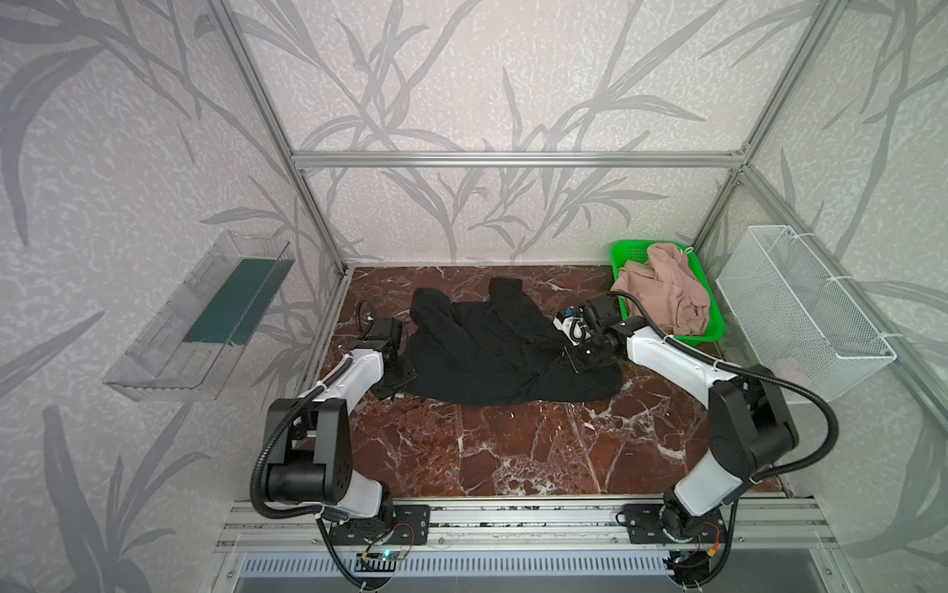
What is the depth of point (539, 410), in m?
0.916
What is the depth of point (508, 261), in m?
1.277
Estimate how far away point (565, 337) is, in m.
0.840
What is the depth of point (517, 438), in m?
0.874
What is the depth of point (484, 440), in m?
0.867
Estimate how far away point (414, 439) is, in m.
0.873
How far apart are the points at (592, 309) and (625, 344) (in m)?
0.119
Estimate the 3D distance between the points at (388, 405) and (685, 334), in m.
0.804
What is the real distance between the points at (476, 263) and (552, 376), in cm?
51.4
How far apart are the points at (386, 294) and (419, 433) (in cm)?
47.8
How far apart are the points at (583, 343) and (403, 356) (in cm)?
41.7
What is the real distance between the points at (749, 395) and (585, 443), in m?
0.430
